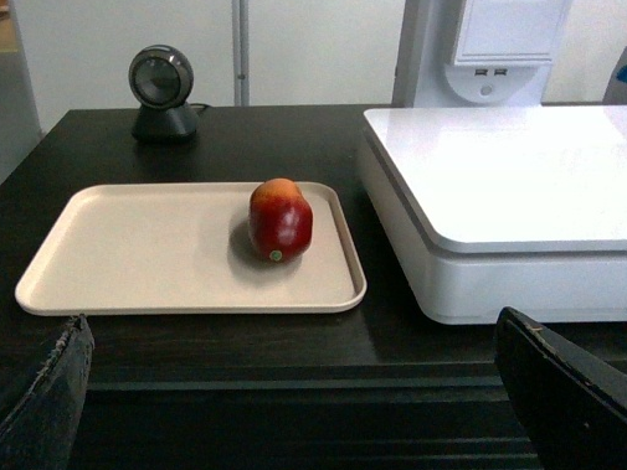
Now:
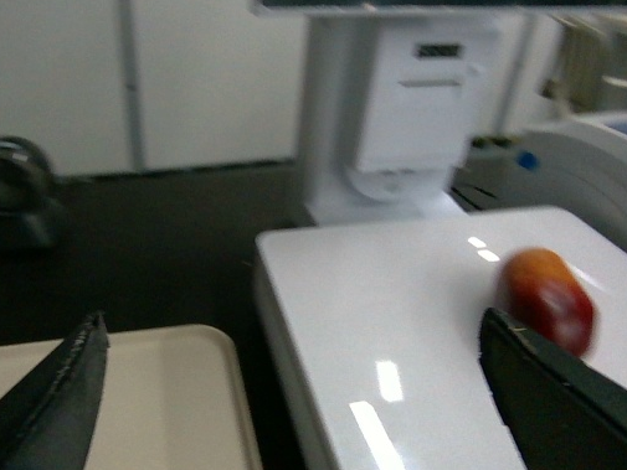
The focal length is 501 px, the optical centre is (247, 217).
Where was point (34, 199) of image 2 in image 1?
[178, 97]
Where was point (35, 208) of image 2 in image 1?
[178, 106]
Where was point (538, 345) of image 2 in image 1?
on the gripper
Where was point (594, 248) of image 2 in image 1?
out of view
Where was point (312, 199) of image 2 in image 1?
[411, 101]
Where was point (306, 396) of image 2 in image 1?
[400, 191]
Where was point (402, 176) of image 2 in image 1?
[496, 78]
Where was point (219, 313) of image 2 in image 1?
[325, 181]
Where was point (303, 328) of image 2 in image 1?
[400, 154]
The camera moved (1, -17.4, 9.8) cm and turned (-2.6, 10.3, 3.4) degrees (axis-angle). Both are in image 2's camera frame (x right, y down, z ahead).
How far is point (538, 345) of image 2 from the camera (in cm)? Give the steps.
Match in image 1: it moves with the camera, so can't triangulate
Depth ≈ 8.5 cm
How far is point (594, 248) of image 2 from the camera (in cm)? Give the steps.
Match in image 1: out of view, so can't triangulate
Depth ≈ 49.5 cm
